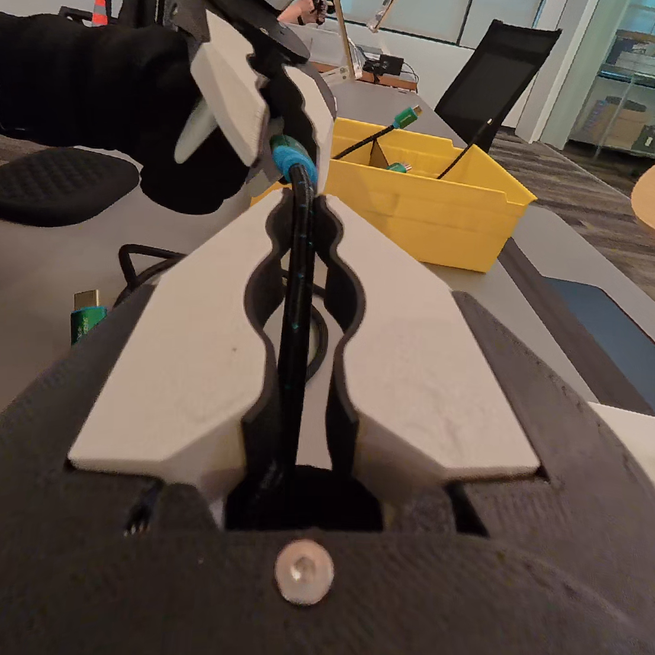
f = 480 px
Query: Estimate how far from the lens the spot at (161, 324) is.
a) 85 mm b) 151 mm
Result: a
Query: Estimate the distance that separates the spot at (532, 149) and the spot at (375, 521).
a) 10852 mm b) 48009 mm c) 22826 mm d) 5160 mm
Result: d
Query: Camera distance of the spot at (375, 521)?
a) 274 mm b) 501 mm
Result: a
